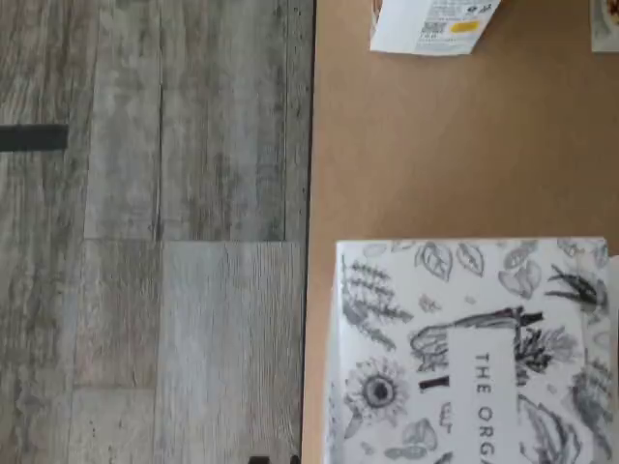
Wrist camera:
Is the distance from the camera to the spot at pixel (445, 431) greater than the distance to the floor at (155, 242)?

No.

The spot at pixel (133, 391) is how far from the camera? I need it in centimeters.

38.0

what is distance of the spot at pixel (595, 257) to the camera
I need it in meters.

0.137

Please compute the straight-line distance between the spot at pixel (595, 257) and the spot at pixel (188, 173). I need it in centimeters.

31.2

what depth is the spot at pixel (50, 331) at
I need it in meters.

0.385

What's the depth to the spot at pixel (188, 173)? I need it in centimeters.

40.3

